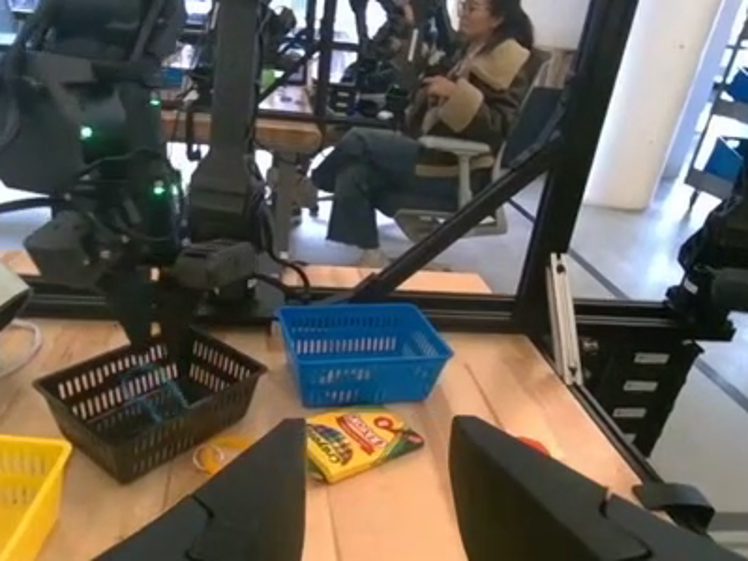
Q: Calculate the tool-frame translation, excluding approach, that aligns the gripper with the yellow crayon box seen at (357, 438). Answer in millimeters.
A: 12 millimeters right; 203 millimeters down
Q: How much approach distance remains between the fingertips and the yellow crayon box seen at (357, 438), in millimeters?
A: 364 millimeters
